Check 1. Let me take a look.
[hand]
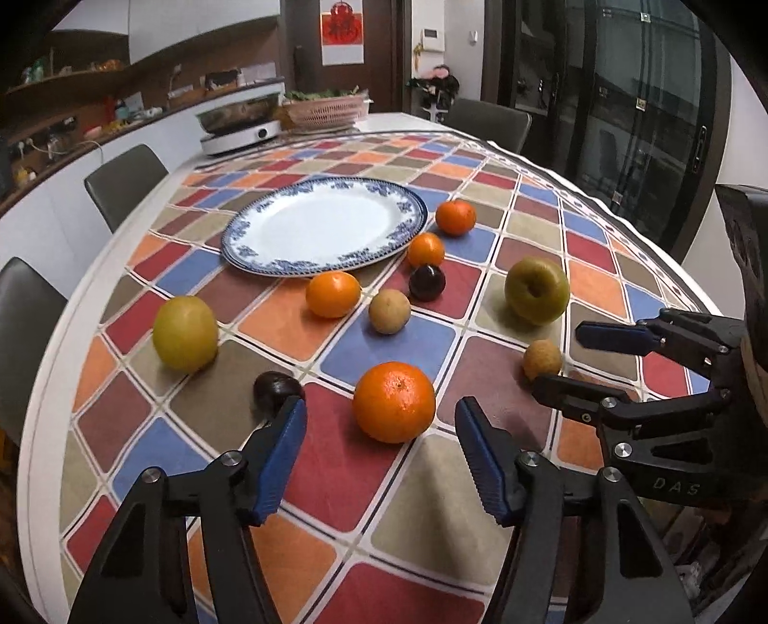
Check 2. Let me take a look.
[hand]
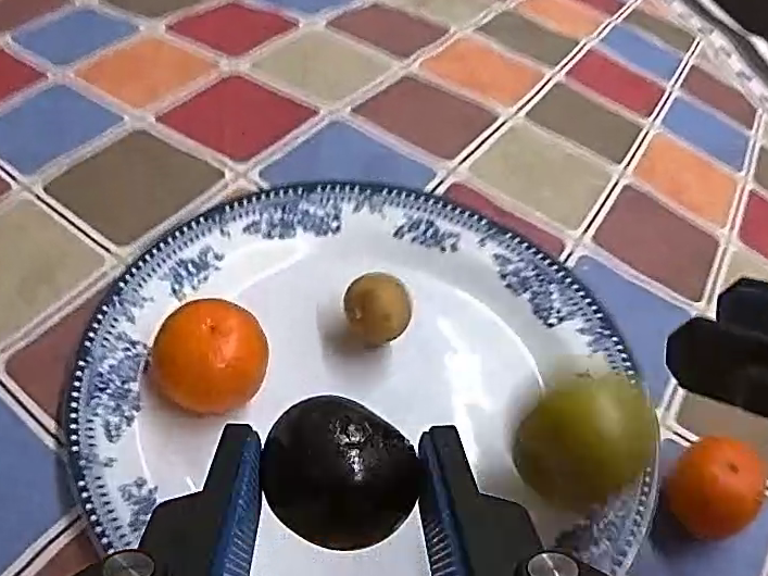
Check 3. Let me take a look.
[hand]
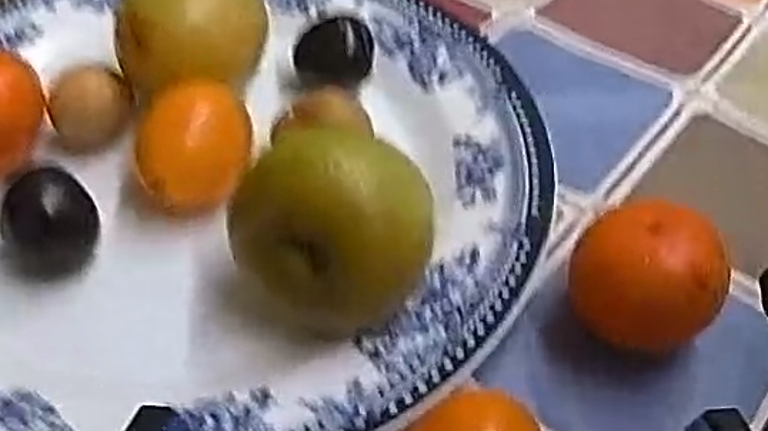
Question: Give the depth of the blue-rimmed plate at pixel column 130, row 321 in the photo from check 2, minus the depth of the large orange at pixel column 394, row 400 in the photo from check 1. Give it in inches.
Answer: 4.7

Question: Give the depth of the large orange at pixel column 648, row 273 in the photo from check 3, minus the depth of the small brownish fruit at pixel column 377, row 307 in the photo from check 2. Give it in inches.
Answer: -1.9

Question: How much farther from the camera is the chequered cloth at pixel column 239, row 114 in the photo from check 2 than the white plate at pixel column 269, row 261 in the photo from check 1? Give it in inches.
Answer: 4.9

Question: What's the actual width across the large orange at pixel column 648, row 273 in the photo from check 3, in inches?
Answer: 1.6

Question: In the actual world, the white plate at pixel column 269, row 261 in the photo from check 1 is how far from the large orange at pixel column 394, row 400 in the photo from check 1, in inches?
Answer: 6.9

